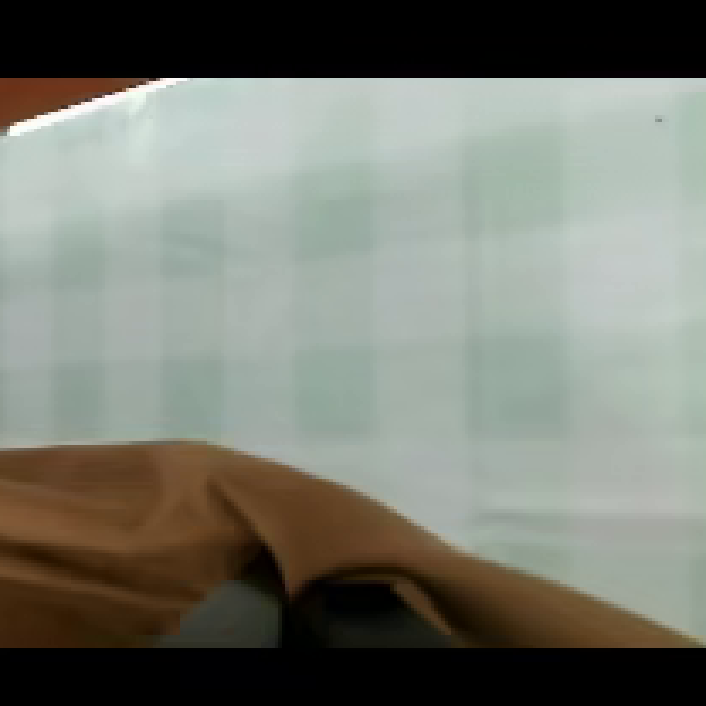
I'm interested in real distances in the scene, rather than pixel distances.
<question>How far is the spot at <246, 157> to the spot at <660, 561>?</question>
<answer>~258 mm</answer>
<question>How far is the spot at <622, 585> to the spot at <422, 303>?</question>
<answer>~135 mm</answer>
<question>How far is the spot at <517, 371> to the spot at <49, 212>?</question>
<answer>~290 mm</answer>
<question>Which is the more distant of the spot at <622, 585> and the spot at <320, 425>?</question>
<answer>the spot at <320, 425></answer>
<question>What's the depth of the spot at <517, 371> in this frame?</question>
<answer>~314 mm</answer>
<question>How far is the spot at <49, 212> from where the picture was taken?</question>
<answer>~447 mm</answer>
